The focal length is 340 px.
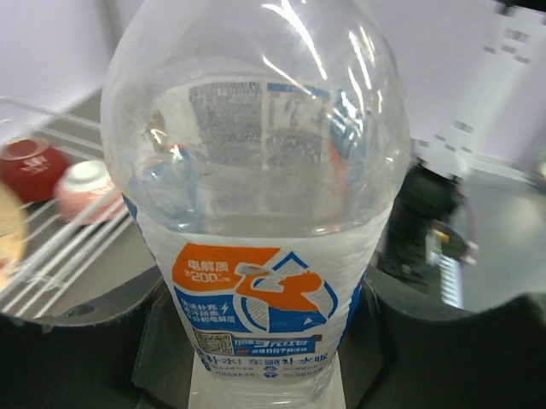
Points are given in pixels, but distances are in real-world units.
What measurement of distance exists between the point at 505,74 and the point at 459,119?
6.3cm

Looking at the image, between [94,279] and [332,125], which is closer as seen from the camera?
[332,125]

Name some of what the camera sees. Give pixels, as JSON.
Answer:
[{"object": "water bottle", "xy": [265, 214]}]

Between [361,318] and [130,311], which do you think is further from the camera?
[361,318]

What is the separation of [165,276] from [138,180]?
0.023m

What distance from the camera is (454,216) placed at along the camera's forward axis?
61.0 centimetres

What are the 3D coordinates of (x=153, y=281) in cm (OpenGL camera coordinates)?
(-3.4, -2.1, -9.3)

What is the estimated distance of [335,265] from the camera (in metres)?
0.071

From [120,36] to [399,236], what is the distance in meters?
0.802

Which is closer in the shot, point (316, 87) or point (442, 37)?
point (316, 87)

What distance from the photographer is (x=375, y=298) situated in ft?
0.269

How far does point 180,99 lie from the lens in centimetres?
6.7

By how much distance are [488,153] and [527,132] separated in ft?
0.260

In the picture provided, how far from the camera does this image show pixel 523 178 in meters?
0.707

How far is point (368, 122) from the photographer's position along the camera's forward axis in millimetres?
69

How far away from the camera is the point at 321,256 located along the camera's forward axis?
0.069m

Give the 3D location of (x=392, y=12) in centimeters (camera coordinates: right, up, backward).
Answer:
(21.8, 35.8, -61.2)

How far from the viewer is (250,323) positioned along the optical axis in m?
0.081
